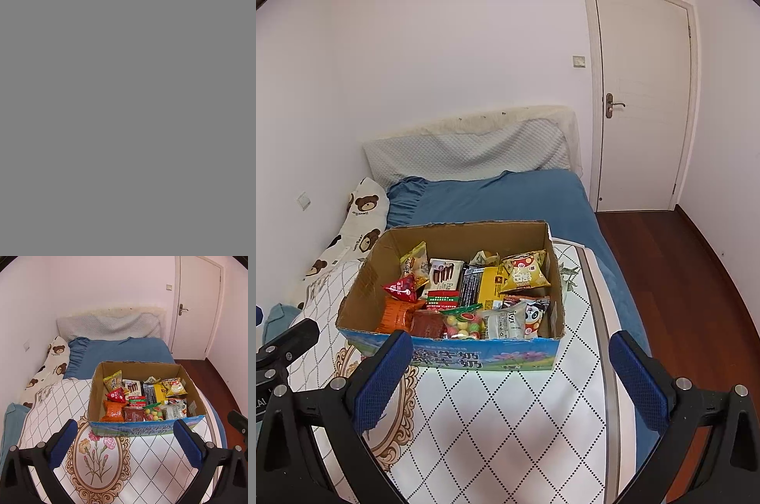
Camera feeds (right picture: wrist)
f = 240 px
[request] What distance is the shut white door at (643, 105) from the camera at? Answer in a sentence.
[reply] It's roughly 127.9 centimeters from the lens.
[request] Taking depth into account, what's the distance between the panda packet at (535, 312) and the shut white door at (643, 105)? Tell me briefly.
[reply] Somewhere around 172.7 centimeters.
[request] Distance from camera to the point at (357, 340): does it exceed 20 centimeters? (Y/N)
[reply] Y
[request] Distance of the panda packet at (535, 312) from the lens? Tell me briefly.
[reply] Looks like 40.2 centimeters.
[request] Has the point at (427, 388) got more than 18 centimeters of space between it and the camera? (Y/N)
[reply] Y
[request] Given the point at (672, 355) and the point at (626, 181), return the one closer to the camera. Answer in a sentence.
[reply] The point at (672, 355) is closest.
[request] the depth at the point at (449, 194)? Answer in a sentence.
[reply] The depth is 144.6 centimeters.
